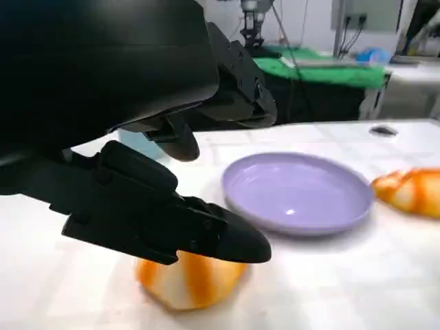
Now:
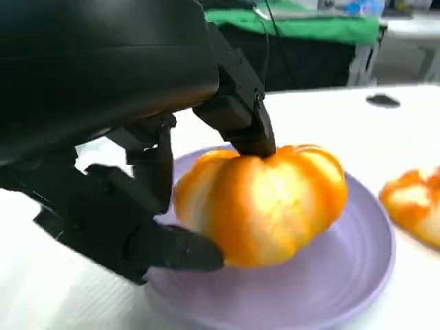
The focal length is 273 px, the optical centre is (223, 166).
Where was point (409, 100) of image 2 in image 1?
[404, 132]
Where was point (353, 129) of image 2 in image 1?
[358, 150]
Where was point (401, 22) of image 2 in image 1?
[406, 70]
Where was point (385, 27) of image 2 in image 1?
[389, 75]
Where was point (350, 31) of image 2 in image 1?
[360, 78]
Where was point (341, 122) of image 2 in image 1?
[350, 145]
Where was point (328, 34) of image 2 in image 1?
[341, 79]
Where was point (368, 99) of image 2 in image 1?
[371, 129]
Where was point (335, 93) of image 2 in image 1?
[346, 125]
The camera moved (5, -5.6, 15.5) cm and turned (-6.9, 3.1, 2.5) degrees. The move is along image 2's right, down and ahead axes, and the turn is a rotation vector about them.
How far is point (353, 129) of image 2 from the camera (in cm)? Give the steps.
In image 1: (358, 150)
Lens distortion: small
Corrected for the turn = (358, 150) rotated by (6.9, -3.1, -2.5) degrees = (340, 112)
Parallax in y = 112 - 129 = -17 px
Pixels from centre = 112 - 166 = -54 px
Depth = (focal length * move down - pixels from centre * move ahead) / parallax = (273 * (-5.6) - (-54) * 15.5) / (-17) = (-1528.8 - (-837)) / (-17) = -691.8 / (-17) = 40.7 cm
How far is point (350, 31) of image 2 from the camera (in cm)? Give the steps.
In image 1: (360, 78)
Lens distortion: small
Corrected for the turn = (360, 78) rotated by (6.9, -3.1, -2.5) degrees = (343, 37)
Parallax in x = 343 - 350 = -7 px, too small to triangulate
Depth ≈ 76.4 cm
